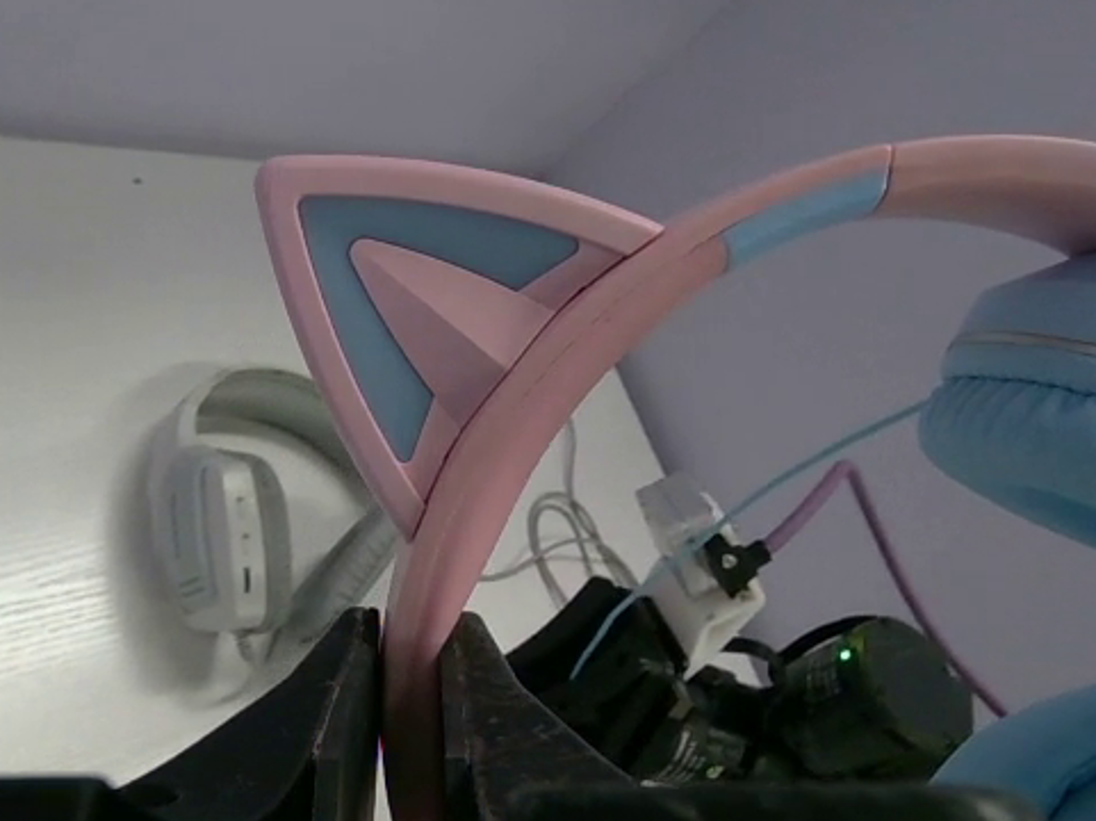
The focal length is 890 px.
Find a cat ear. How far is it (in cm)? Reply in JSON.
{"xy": [422, 270], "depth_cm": 11.5}
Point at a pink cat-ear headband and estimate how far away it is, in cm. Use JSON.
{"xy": [463, 299], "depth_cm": 11.6}
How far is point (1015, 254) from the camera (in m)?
0.709
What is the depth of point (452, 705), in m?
0.101
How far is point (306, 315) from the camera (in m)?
0.116
